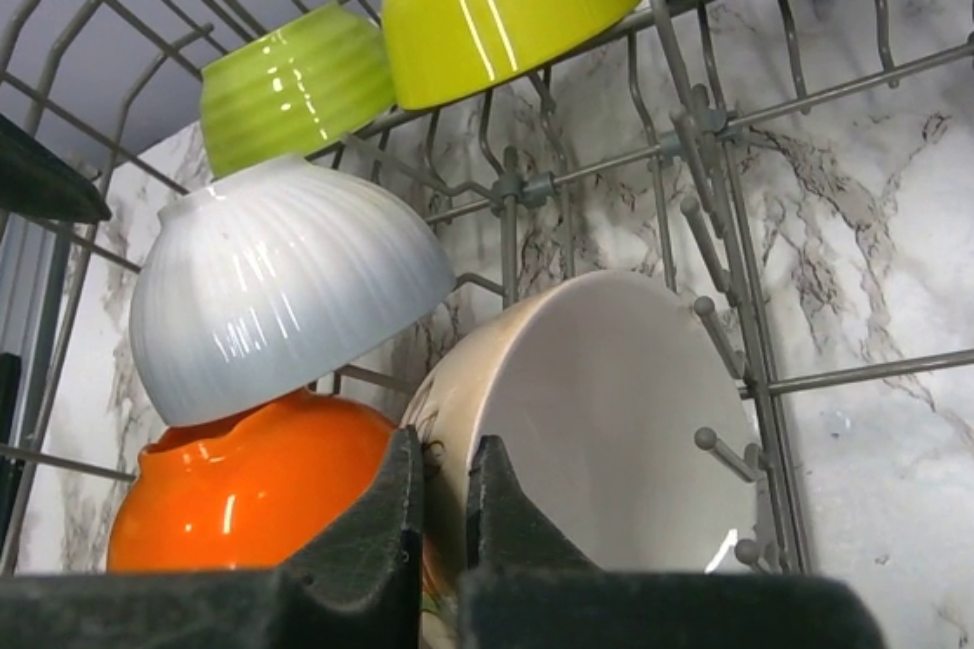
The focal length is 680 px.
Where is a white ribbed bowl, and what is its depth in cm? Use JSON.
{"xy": [289, 267], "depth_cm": 19.8}
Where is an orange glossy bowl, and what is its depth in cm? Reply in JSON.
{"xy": [232, 493], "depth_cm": 18.7}
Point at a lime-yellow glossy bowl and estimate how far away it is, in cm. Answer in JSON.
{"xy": [308, 84], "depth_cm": 28.8}
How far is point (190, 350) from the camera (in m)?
0.206
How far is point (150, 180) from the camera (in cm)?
52.0
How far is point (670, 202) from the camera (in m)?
0.308
